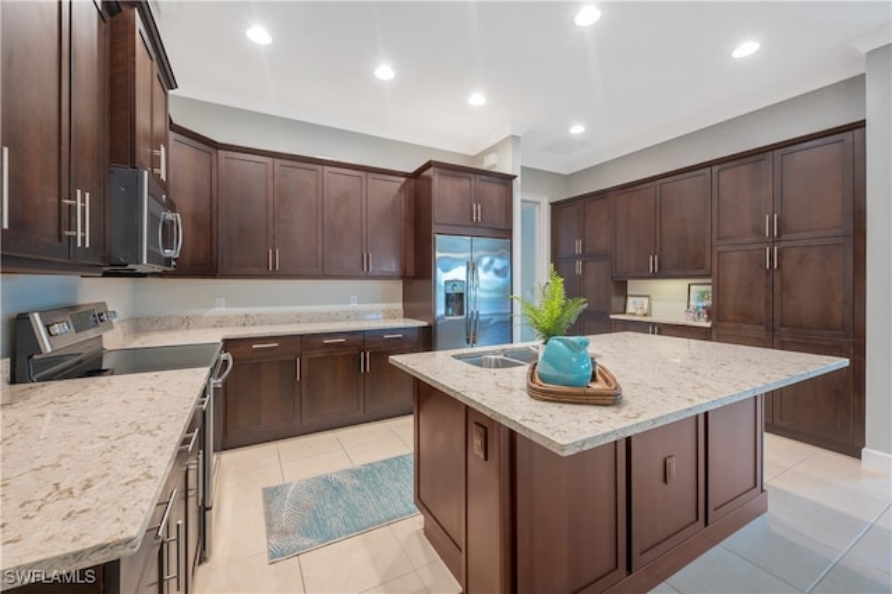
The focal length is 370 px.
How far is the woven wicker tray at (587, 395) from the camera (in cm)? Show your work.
Endpoints: (526, 382), (621, 386)
Real size ≈ 32.1 cm
Size in the image = √((621 - 526)² + (386 - 382)²) = 95 px
Distance = focal length · real size / size in the image = 370 · 32.1 / 95 = 125.0 cm
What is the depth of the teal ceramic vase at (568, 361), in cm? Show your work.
Endpoints: (537, 362), (592, 363)
Real size ≈ 19.8 cm
Size in the image = √((592 - 537)² + (363 - 362)²) = 55 px
Distance = focal length · real size / size in the image = 370 · 19.8 / 55 = 133.2 cm
